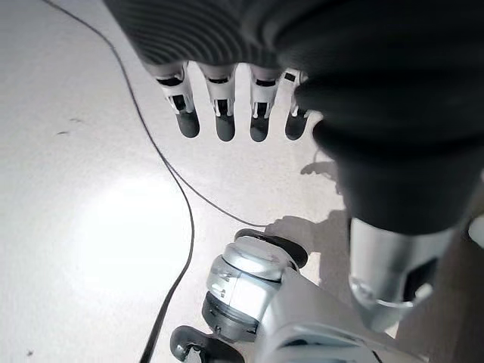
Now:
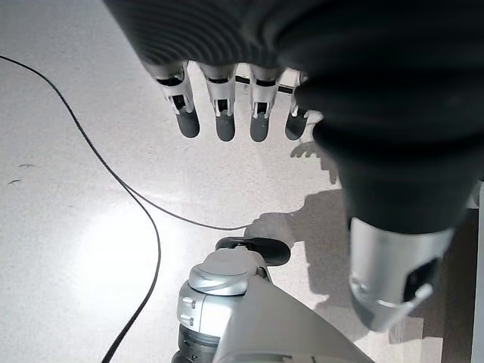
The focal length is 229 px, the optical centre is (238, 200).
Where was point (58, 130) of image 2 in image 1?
[112, 93]
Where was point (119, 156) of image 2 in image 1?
[162, 130]
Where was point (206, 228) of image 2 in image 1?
[230, 217]
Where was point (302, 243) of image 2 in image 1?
[319, 254]
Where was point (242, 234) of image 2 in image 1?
[263, 230]
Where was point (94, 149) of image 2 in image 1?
[142, 118]
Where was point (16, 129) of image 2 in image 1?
[74, 85]
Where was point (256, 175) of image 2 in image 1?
[289, 175]
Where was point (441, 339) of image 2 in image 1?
out of view
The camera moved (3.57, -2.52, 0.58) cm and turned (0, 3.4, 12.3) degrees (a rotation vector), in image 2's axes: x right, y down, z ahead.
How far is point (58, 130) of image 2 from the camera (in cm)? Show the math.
Match in image 1: (112, 93)
Lens distortion: small
Corrected for the turn = (112, 93) rotated by (0, -3.4, -12.3) degrees = (73, 121)
Shift in x = 73 - 58 = 15 px
Pixels from centre = 73 - 238 = -165 px
Depth = (focal length · move right - pixels from centre · move ahead) / shift = (229 · 3.57 - (-165) · 0.58) / 15 = (817.53 - (-95.7)) / 15 = 913.23 / 15 = 60.9 cm
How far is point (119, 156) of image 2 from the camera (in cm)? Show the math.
Match in image 1: (162, 130)
Lens distortion: small
Corrected for the turn = (162, 130) rotated by (0, -3.4, -12.3) degrees = (133, 148)
Shift in x = 133 - 119 = 14 px
Pixels from centre = 133 - 238 = -105 px
Depth = (focal length · move right - pixels from centre · move ahead) / shift = (229 · 3.57 - (-105) · 0.58) / 14 = (817.53 - (-60.9)) / 14 = 878.43 / 14 = 62.7 cm
